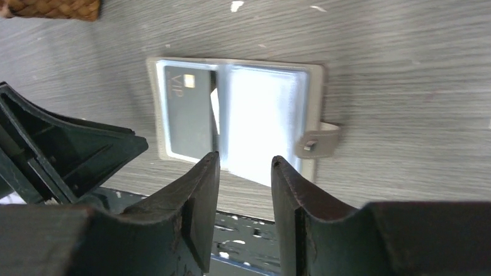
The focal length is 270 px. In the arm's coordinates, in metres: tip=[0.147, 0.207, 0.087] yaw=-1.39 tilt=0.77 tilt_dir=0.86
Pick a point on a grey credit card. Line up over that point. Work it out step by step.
Grey credit card: at (189, 83)
Spot straight below the gripper: (294, 127)
Offset right in the image ≈ -0.098 m
Offset up in the image ≈ 0.027 m
Image right, in the arm's axes = (cos(yaw), sin(yaw)) = (cos(-1.39), sin(-1.39)) = (0.180, -0.984)
Image up, in the arm's axes = (-sin(yaw), cos(yaw)) = (0.984, 0.180)
Move = offset right × image right + offset up × image up = -0.098 × (0.180, -0.984) + 0.027 × (0.984, 0.180) = (0.009, 0.101) m
Target = tip + move = (0.147, 0.207) + (0.009, 0.101) = (0.156, 0.308) m
Distance to move = √(0.009² + 0.101²) = 0.101 m
Lined up already (within 0.02 m)? 0.101 ≥ 0.02, so no
